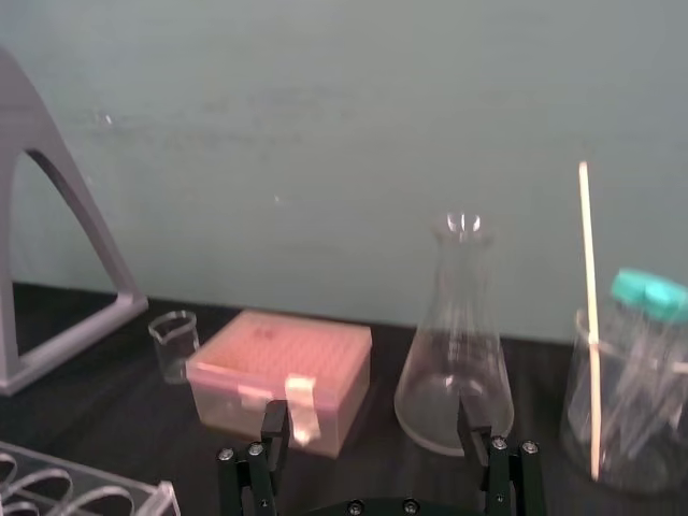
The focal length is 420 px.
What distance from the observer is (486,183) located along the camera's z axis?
606 mm

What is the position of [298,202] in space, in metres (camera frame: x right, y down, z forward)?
(-0.083, -0.103, 0.702)

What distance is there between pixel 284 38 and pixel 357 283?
39.5 cm

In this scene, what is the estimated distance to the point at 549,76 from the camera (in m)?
0.535

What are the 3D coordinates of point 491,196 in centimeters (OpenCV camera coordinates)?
(20.8, -9.9, 61.1)

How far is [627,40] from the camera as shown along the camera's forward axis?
49.9cm

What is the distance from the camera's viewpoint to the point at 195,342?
363 mm

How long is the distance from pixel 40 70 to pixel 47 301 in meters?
0.485

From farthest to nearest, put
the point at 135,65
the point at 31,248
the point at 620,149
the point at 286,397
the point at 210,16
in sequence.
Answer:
the point at 31,248, the point at 135,65, the point at 210,16, the point at 620,149, the point at 286,397

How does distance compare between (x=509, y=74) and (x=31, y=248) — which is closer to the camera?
(x=509, y=74)

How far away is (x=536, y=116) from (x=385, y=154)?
8.28 inches

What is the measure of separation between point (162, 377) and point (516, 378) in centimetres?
30.4

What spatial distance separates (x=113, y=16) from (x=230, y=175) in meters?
0.305

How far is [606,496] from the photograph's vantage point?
0.249 m

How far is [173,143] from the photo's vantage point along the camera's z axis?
725mm

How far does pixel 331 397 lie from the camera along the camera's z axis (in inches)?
10.41

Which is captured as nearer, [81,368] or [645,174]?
[81,368]

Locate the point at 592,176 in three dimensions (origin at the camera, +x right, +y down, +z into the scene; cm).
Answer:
(32.9, -11.8, 56.4)

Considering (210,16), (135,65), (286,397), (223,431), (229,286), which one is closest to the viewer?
(286,397)

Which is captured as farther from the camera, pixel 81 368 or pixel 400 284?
pixel 400 284

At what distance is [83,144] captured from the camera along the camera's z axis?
2.566ft

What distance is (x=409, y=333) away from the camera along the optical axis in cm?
41.9

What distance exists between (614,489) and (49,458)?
310mm
